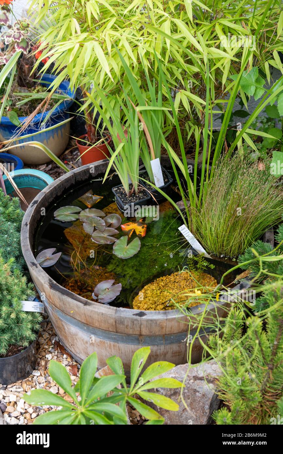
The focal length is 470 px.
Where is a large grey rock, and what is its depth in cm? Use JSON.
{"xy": [191, 394], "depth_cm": 115.4}
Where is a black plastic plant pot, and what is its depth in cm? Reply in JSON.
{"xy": [130, 204], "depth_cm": 147.0}
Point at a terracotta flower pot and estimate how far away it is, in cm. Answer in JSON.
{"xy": [93, 151], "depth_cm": 190.5}
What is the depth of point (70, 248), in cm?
140.3
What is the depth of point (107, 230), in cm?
143.2
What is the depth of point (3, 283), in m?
1.274
